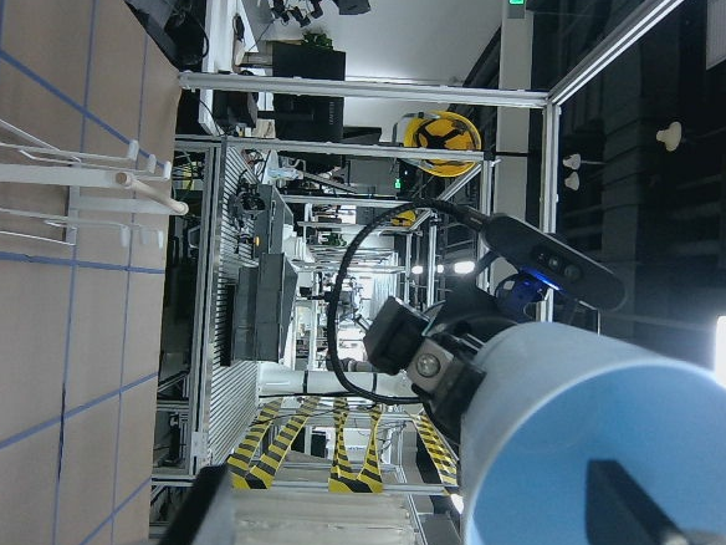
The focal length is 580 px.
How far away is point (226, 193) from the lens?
2.085 meters

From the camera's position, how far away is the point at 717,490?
173 millimetres

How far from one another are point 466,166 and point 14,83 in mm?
1742

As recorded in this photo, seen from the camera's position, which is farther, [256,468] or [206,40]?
[256,468]

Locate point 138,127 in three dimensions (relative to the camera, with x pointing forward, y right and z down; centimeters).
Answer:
(116.0, -45.3, -29.3)

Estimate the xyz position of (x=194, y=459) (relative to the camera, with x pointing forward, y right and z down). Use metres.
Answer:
(1.920, -0.559, 0.622)

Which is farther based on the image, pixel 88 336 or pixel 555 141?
pixel 555 141

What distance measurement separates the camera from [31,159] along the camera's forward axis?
0.767 meters

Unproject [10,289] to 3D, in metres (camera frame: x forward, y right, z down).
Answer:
(0.737, -0.452, 0.022)

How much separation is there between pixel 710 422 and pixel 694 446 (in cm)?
1.2

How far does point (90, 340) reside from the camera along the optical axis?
98.7cm

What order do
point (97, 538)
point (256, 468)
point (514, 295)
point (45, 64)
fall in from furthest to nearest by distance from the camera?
point (256, 468) > point (97, 538) > point (45, 64) > point (514, 295)

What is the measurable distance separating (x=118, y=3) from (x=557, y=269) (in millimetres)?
1010

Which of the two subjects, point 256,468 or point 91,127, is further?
point 256,468

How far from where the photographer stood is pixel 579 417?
0.687ft

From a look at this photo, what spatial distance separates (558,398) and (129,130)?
1095 millimetres

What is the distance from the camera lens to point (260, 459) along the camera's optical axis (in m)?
2.235

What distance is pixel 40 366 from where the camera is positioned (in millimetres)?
824

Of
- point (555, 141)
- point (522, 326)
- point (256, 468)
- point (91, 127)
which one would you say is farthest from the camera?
point (256, 468)

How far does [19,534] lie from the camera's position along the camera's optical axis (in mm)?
792

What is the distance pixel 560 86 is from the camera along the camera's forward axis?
4.508 ft

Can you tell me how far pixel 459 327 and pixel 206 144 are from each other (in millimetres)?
1864

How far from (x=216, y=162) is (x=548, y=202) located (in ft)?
3.794
